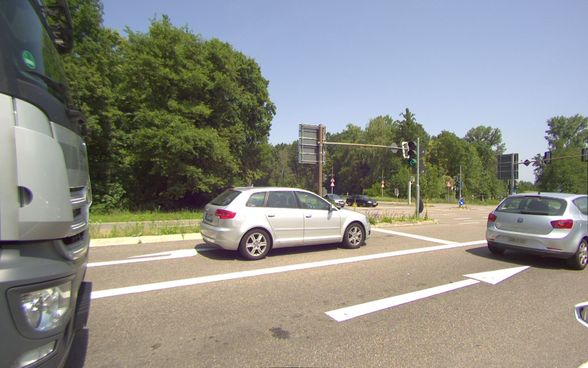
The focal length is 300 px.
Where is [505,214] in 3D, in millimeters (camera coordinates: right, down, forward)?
(4356, 566, 6267)

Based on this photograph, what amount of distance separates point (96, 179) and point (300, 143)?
14.5 meters

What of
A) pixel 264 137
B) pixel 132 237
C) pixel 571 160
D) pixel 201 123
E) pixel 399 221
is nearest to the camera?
pixel 132 237

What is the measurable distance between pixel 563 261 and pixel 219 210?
6.71m

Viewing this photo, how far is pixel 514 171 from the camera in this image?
37866 mm

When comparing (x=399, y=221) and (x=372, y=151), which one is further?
(x=372, y=151)

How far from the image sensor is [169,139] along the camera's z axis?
19490mm

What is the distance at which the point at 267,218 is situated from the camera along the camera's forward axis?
609 centimetres

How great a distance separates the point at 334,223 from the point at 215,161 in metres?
19.4

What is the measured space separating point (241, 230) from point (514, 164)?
42.9 meters

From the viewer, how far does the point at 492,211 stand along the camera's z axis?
650 cm

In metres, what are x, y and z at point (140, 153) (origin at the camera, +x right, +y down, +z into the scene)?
(-11.23, -2.27, 21.75)

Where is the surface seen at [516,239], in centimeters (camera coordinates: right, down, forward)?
(438, 101, 599)

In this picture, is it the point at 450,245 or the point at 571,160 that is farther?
the point at 571,160

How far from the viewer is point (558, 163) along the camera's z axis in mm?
77891

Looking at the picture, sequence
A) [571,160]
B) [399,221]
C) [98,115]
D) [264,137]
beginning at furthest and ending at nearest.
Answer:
[571,160], [264,137], [98,115], [399,221]

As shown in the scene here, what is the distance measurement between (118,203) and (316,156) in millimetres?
15137

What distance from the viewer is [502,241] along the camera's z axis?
20.3 feet

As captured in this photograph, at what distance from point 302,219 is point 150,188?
2143 centimetres

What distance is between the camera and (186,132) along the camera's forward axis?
19.0 m

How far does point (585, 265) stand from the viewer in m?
5.95

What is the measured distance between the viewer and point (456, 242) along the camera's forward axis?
26.4ft
